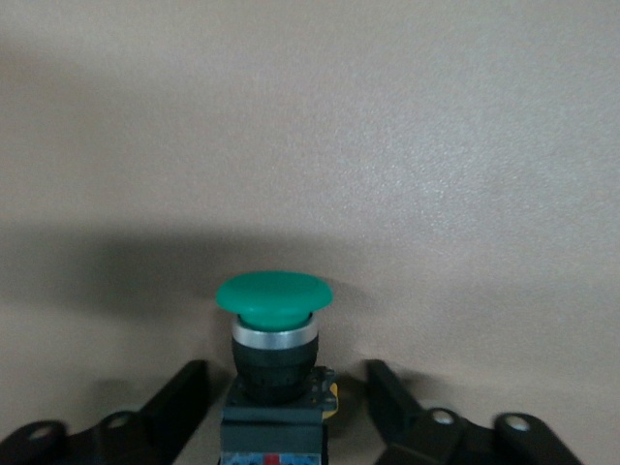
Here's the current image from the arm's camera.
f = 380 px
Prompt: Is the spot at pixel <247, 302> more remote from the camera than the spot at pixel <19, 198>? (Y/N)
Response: N

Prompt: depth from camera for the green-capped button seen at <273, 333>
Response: Around 11.0 centimeters

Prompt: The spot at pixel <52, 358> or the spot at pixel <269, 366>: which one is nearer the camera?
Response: The spot at pixel <269, 366>

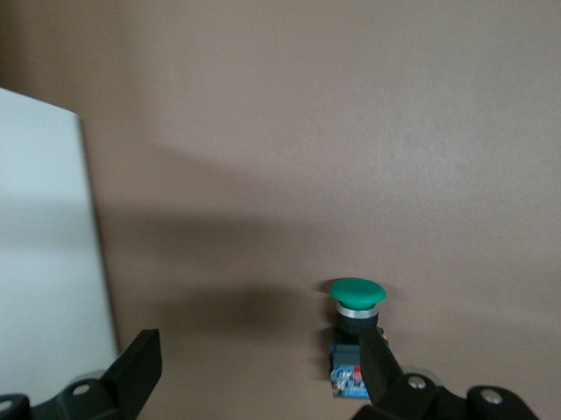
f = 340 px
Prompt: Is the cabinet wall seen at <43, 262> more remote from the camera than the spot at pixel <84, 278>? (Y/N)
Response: N

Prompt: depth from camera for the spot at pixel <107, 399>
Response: Around 9.9 centimeters

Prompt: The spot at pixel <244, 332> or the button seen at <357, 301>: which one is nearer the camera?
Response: The button seen at <357, 301>

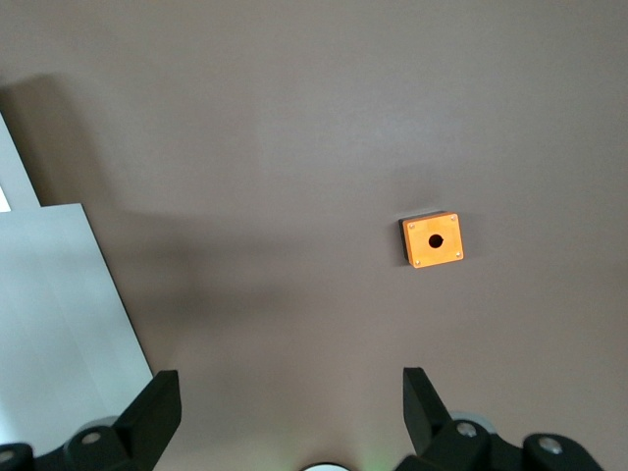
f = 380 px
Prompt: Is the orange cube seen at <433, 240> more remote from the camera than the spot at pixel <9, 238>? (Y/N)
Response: Y

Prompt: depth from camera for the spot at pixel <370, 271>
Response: Around 64.2 centimeters

